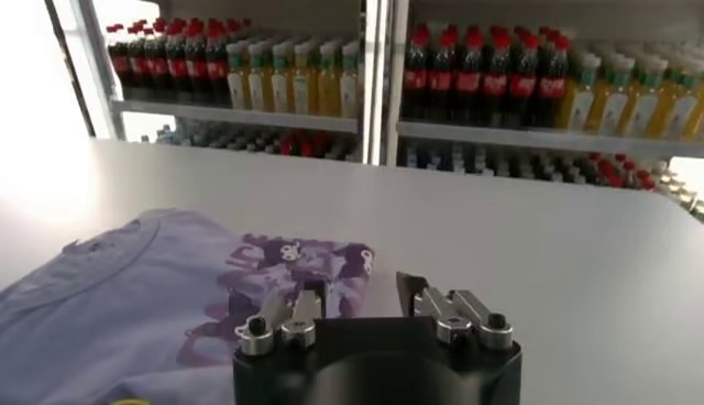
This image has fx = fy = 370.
Measured from the camera, the farther of the T-shirt at x=143, y=297 and the spot at x=505, y=58 is the spot at x=505, y=58.
Out of the spot at x=679, y=376 and the spot at x=63, y=86, closest to the camera is the spot at x=679, y=376.
From the T-shirt at x=143, y=297 to the spot at x=304, y=109 it is 882 millimeters.
The distance from the camera to the spot at x=304, y=109 is 1112 millimeters.
The estimated depth of the spot at x=572, y=173 from the camera is 1093 millimeters.
